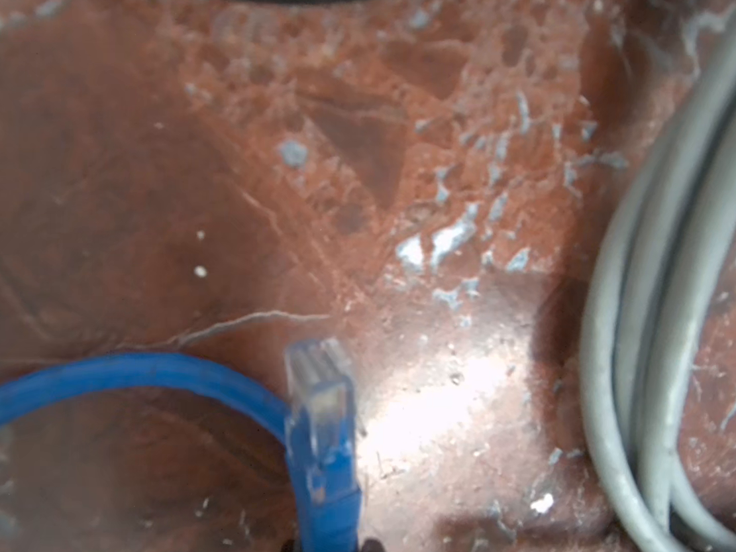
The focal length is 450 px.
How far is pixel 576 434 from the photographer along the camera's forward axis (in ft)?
0.378

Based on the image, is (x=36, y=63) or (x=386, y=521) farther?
(x=386, y=521)

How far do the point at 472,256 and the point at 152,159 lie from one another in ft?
0.216

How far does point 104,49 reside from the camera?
0.073 meters

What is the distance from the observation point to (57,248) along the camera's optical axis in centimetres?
7.4

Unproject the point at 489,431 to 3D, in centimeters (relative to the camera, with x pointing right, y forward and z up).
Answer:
(2.9, 10.7, -3.5)

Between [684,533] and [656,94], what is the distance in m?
0.111

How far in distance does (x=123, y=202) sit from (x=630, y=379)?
4.22 inches

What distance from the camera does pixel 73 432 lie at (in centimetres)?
7.9

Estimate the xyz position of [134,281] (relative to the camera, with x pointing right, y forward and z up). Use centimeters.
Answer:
(-4.3, 7.9, -0.1)

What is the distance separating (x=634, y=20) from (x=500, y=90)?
33mm

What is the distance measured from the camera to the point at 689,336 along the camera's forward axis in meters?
0.092

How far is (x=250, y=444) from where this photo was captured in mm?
90

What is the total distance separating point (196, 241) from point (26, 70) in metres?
0.036

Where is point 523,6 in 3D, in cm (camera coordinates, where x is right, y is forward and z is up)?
(3.0, 9.4, 4.9)

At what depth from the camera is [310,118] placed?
3.33 inches

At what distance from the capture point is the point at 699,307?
0.091 metres

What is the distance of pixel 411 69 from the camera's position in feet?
0.292

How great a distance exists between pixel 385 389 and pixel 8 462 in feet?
0.245

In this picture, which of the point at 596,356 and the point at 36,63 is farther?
the point at 596,356

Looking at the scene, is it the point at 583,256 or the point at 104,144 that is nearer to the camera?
the point at 104,144
